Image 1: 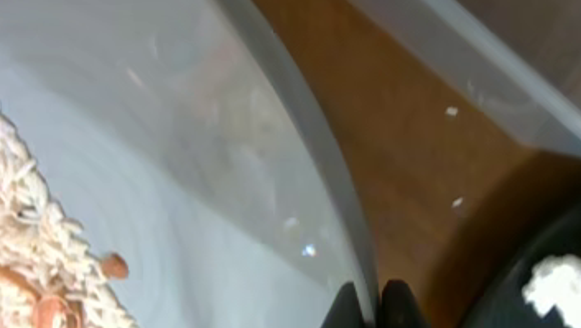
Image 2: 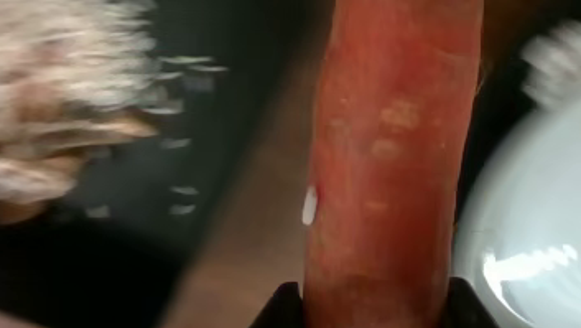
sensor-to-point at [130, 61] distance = 22.6 cm
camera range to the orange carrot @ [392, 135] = 7.6 cm
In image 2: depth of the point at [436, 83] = 7.4 cm
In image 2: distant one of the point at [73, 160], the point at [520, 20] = The point at [73, 160]
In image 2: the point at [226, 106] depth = 23.3 cm
